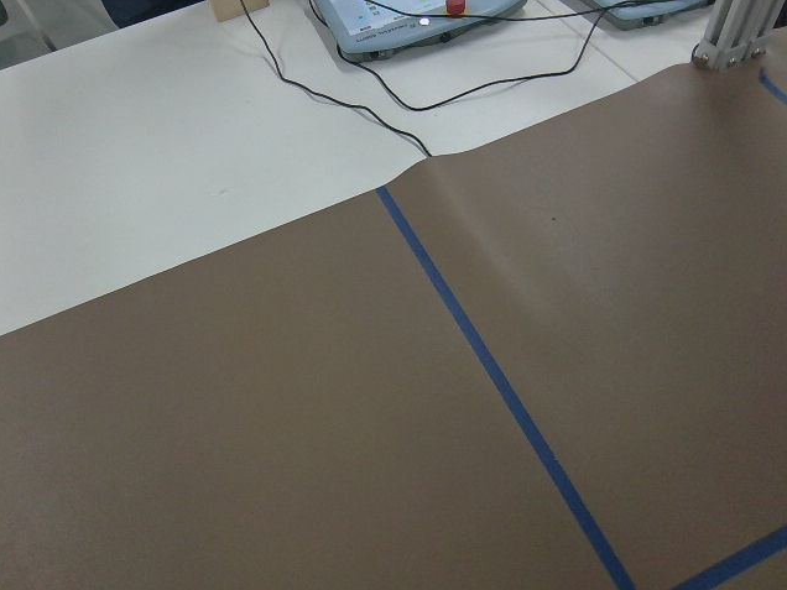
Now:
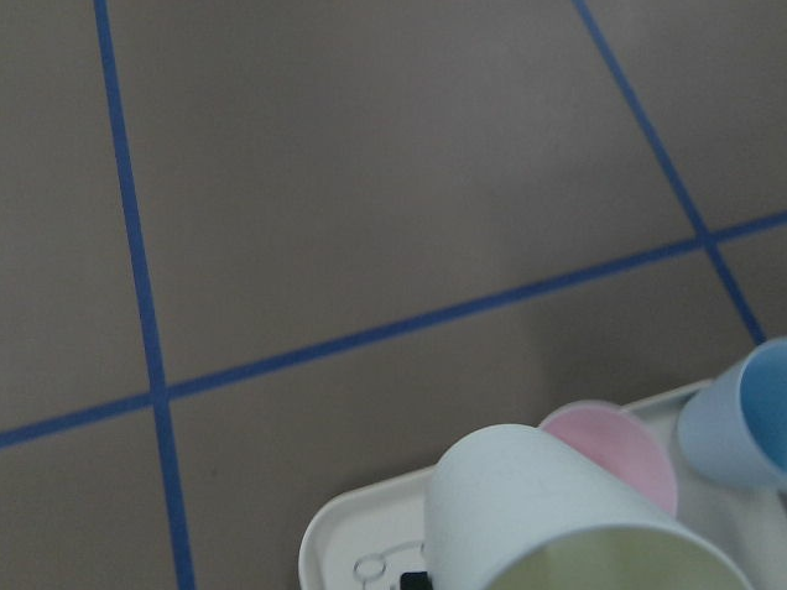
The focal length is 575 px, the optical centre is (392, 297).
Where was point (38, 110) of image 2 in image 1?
out of view
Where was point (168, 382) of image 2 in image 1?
out of view
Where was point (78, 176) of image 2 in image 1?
out of view
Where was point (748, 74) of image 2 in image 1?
[661, 352]
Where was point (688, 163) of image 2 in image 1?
[605, 495]
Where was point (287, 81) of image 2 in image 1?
[138, 463]
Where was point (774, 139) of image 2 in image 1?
[707, 437]
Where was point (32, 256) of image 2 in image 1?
out of view
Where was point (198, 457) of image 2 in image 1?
out of view
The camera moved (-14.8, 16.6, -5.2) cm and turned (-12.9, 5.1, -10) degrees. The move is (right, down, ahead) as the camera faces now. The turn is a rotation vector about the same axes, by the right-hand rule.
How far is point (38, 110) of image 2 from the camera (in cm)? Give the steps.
Match in image 1: out of view, so can't triangulate
Depth ≈ 44.4 cm
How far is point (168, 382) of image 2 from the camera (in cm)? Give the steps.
Match in image 1: out of view, so can't triangulate
Depth ≈ 37.2 cm
